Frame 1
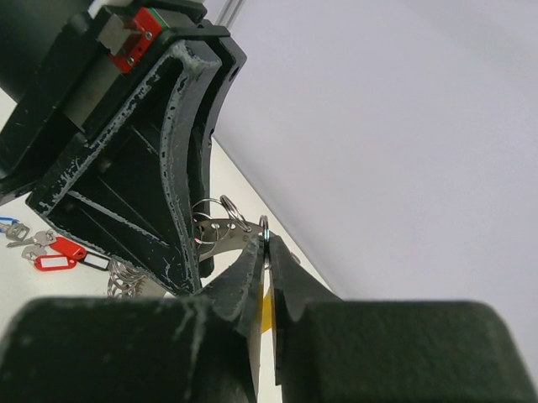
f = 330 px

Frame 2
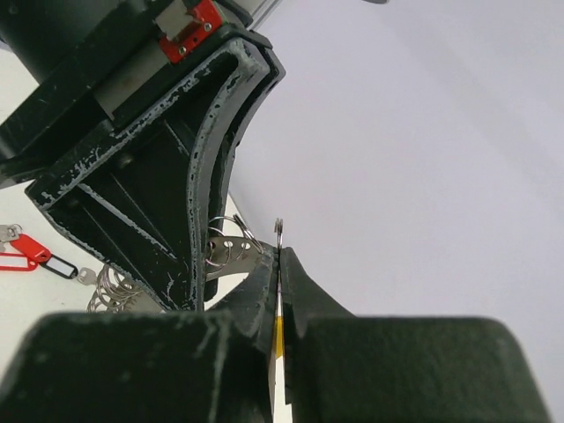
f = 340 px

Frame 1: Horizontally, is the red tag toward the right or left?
left
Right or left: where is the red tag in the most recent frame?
left
